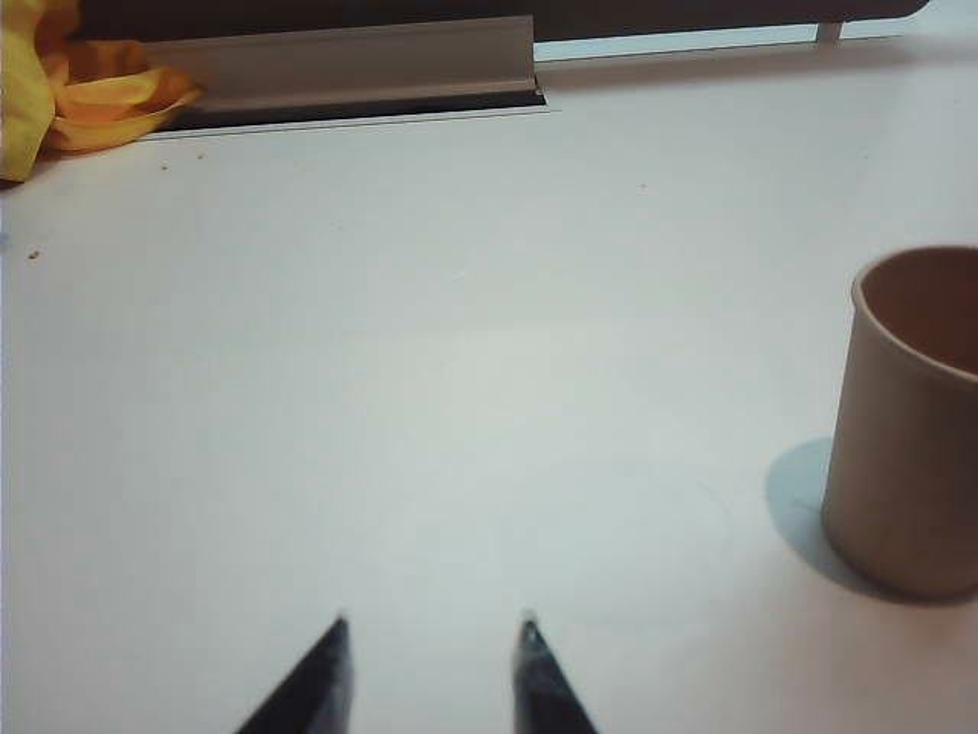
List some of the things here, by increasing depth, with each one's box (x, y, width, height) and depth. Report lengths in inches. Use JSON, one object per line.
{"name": "brown cup", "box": [822, 246, 156, 352], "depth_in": 8.1}
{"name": "yellow cloth", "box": [0, 0, 200, 180], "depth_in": 23.0}

